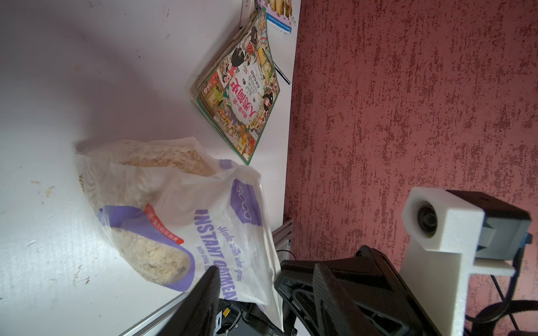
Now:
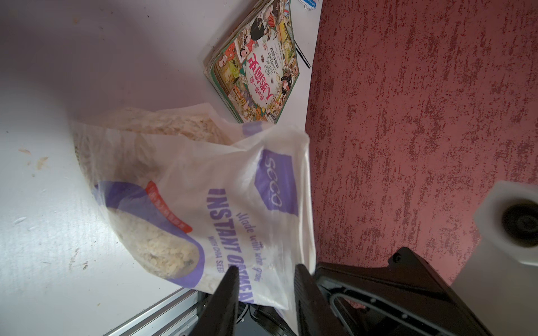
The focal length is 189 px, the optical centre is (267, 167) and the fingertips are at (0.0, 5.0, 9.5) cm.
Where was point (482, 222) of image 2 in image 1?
[405, 220]
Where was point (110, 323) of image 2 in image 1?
[111, 333]
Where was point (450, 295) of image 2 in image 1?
[388, 278]
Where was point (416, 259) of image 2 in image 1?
[371, 254]
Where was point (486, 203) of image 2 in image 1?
[406, 205]
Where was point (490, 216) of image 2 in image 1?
[409, 215]
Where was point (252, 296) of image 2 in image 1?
[236, 294]
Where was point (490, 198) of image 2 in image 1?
[409, 201]
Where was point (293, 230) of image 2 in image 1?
[262, 238]
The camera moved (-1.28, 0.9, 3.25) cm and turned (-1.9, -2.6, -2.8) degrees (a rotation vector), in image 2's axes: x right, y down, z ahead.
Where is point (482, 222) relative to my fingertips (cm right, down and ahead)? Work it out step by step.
In image 1: (405, 220)
Lens distortion: small
Corrected for the turn = (405, 220) rotated by (1.9, 2.6, 2.8) degrees = (414, 222)
Disparity in x = 414 − 482 = -68 px
Pixels from centre = 414 − 267 = 147 px
Depth = (focal length × move right − pixels from centre × move ahead) / disparity = (189 × (-1.28) − 147 × 3.25) / (-68) = (-241.92 − 477.75) / (-68) = -719.67 / (-68) = 10.6 cm
Right of the camera ≈ 12.2 cm
Down from the camera ≈ 2.9 cm
Offset = (right, down, depth) − fingertips = (12.2, 2.9, 10.6) − (0.0, 5.0, 9.5) = (12.2, -2.1, 1.1) cm
Between the fingers? no
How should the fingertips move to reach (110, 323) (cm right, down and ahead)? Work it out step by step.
In image 1: (111, 333)
Lens distortion: small, but non-square pixels can throw off triangulation
Depth ≈ 21.0 cm
Right of the camera ≈ -17.4 cm
Down from the camera ≈ 16.3 cm
Offset = (right, down, depth) − fingertips = (-17.4, 16.3, 21.0) − (0.0, 5.0, 9.5) = (-17.4, 11.3, 11.5) cm
Between the fingers? no
